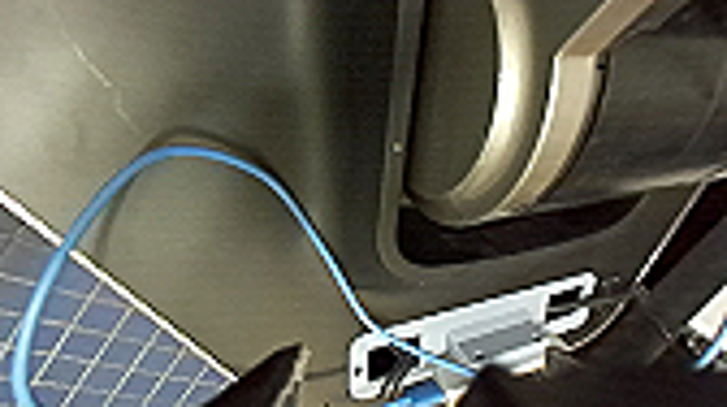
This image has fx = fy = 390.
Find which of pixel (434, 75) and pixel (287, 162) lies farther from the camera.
pixel (287, 162)
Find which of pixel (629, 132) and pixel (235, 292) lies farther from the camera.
pixel (235, 292)
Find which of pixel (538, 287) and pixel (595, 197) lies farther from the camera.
pixel (538, 287)
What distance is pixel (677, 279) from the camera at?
788 millimetres
